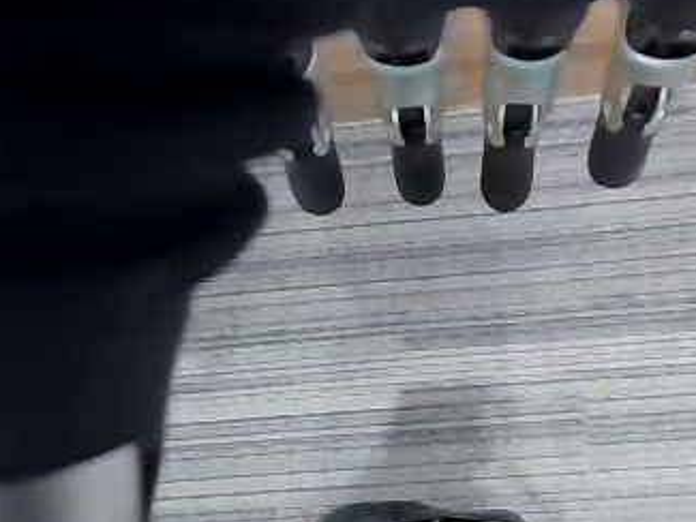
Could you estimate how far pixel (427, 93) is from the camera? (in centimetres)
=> 16.3 centimetres.
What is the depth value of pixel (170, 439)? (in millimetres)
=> 671 millimetres.
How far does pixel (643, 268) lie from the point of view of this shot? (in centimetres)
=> 63.5 centimetres.
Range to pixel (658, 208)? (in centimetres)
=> 65.3 centimetres.
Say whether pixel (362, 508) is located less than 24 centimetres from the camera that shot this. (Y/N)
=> N.
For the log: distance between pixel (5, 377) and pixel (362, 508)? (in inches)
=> 23.1 inches.
